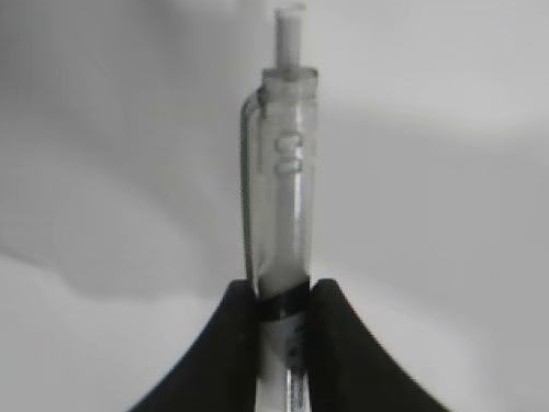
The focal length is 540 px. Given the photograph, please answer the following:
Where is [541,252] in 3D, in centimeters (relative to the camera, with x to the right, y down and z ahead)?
(7.1, 1.2, 14.3)

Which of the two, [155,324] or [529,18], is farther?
[155,324]

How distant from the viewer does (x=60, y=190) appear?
13.5cm

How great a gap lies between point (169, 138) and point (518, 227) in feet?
0.303

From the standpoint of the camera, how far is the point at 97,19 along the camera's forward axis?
121mm

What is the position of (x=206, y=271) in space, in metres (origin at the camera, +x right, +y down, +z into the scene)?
(-0.018, 0.018, 0.144)

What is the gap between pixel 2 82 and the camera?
12.6 centimetres

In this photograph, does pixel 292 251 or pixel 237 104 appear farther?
pixel 237 104

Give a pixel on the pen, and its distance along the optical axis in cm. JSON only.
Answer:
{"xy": [286, 182], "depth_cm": 9.9}

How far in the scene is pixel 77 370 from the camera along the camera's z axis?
15.4 cm

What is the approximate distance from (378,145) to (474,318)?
0.192 feet

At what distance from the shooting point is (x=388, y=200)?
13.7cm

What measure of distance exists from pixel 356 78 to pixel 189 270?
0.065 meters

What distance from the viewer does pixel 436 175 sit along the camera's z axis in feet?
0.441

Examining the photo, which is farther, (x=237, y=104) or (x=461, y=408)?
(x=461, y=408)

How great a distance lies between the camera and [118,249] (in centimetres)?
14.1

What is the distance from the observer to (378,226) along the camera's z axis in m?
0.139
